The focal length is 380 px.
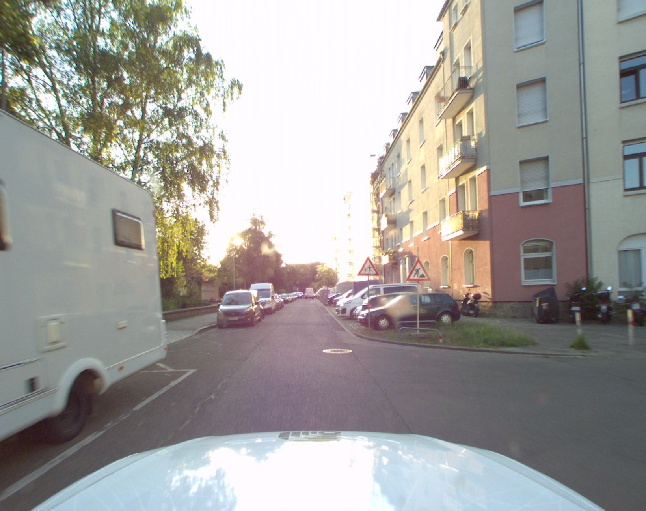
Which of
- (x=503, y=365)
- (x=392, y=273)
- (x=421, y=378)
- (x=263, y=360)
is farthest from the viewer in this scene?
(x=392, y=273)

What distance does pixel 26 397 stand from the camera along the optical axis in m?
3.12

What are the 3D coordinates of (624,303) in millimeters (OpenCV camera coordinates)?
(12008, 1951, 15798)

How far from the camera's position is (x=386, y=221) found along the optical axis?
3838 cm

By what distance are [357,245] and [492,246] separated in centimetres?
3881

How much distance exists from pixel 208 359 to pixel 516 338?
26.3ft

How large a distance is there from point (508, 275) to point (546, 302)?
2891 millimetres

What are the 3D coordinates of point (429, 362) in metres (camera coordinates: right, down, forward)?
(2.25, 2.27, 8.12)

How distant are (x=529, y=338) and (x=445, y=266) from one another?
1490 cm

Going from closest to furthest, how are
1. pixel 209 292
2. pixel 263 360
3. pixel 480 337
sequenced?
1. pixel 263 360
2. pixel 480 337
3. pixel 209 292

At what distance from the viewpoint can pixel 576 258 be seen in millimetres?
16613

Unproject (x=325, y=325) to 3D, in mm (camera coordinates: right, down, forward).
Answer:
(112, 3426, 18602)

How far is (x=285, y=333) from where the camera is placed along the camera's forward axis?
581 inches

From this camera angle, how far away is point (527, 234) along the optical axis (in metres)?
17.5

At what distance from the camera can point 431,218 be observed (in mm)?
27385

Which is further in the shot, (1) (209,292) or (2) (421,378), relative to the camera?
(1) (209,292)

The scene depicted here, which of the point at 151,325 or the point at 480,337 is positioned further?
the point at 480,337

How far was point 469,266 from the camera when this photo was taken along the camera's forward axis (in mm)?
21157

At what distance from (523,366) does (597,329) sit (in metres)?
7.32

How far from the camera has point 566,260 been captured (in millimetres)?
16780

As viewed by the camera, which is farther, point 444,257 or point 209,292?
point 209,292

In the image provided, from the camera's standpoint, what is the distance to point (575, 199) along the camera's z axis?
1680 centimetres

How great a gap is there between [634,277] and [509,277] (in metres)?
4.51
